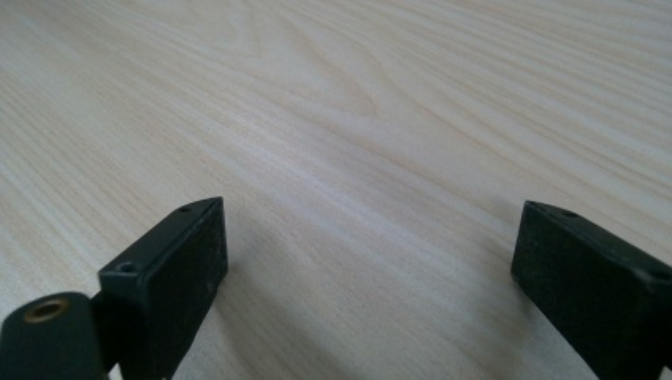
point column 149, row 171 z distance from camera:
12 centimetres
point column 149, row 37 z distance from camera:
15 centimetres
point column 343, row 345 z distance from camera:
9 centimetres
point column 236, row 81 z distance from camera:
14 centimetres
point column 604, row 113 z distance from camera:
13 centimetres
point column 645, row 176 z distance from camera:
12 centimetres
